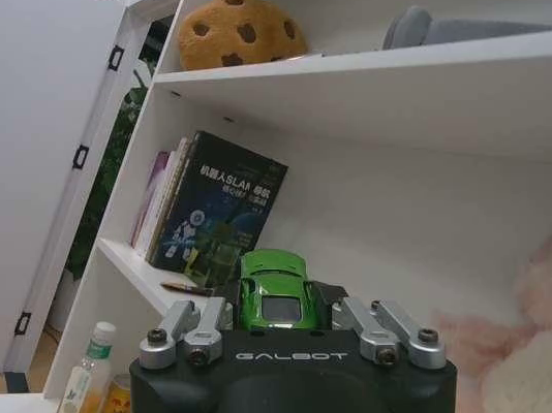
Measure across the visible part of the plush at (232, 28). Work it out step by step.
Real size ≈ 23.6 cm
Opposite edges: (178, 35), (294, 22)
Apparent size = √((294 - 178)² + (35 - 22)²) = 117 px
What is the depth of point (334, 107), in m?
0.537
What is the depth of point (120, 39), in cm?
212.2
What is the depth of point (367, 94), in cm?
44.3
